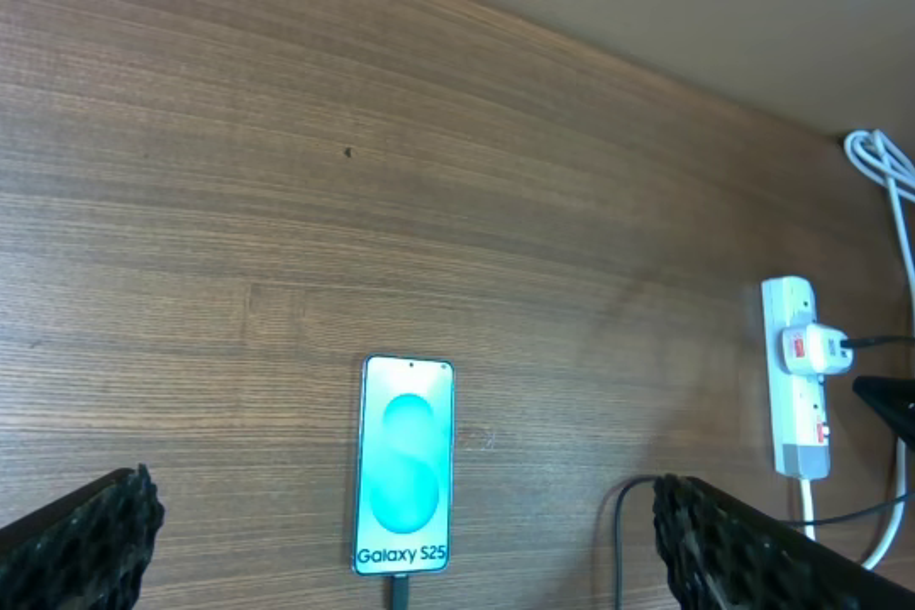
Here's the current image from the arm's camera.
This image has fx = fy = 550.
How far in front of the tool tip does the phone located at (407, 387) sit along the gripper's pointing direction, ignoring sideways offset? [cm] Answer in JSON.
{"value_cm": 25.3}

